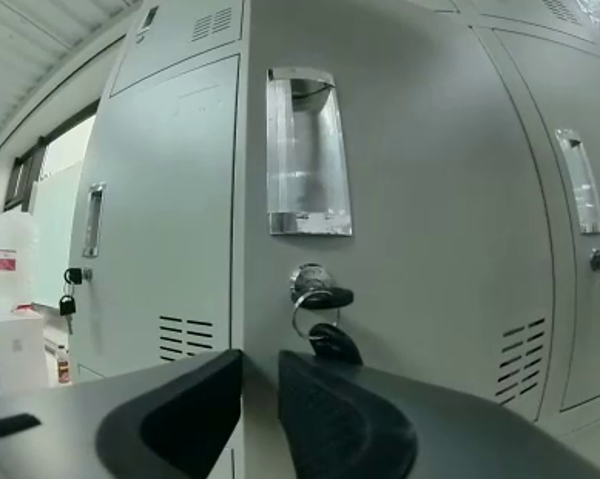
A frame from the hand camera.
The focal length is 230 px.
**Which of the spot at pixel <378, 227> and the spot at pixel <178, 296> is at the greater distance from the camera?**
spot at pixel <178, 296>

**Depth estimate for the spot at pixel <239, 120>, please. Answer in millimeters. Number only.**
227

**How much farther away does the spot at pixel <101, 319> sit than the spot at pixel <327, 228>? Answer in millimeters. Number only.**
99

**In this picture, how far from the camera is the spot at pixel <133, 188>? Answer in millimeters. Number only.**
242

**Give me the range from the camera to the spot at pixel <142, 111>. Answer in millimeters. Number only.**
261

